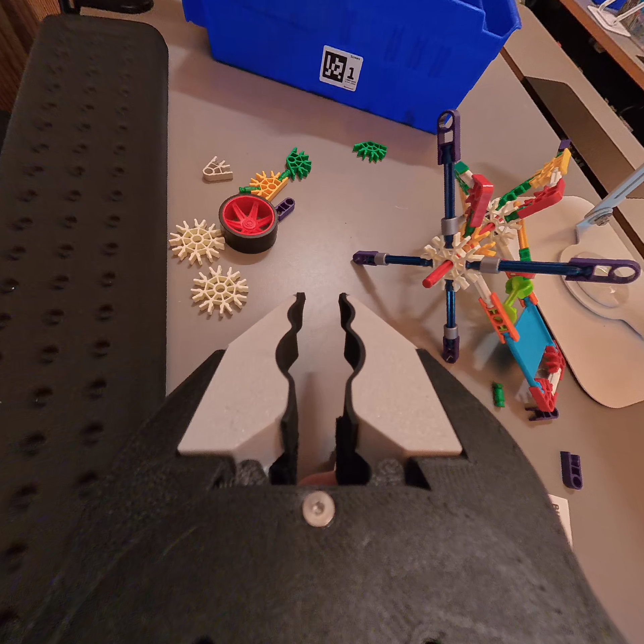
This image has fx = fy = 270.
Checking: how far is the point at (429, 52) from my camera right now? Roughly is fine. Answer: Looks like 10 inches.
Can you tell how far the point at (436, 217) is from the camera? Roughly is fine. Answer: Its depth is about 11 inches.
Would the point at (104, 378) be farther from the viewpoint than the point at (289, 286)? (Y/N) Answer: N.
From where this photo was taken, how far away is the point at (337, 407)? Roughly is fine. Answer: Looks like 7 inches.
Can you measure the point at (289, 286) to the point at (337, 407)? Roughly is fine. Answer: My estimate is 4 inches.
